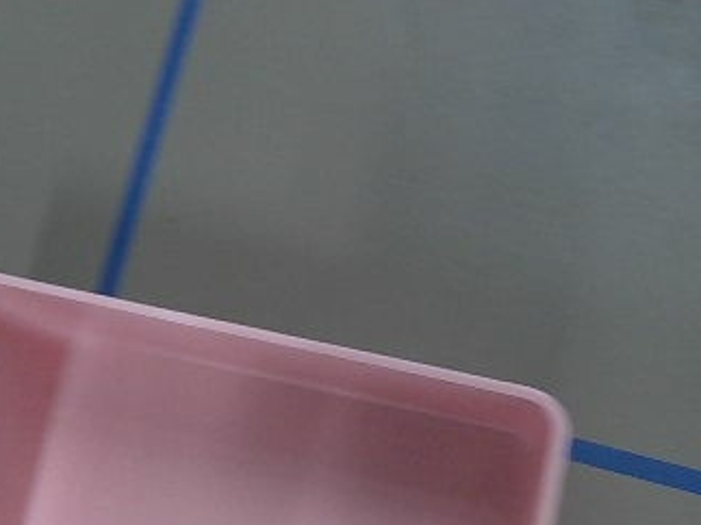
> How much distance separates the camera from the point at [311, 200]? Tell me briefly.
About 48.0 centimeters from the camera.
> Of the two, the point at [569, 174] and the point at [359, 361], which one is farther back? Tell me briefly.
Farther: the point at [569, 174]
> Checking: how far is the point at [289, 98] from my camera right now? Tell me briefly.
Depth: 49.3 centimeters.
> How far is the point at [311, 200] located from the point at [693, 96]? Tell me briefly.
Estimated: 18.1 centimeters.
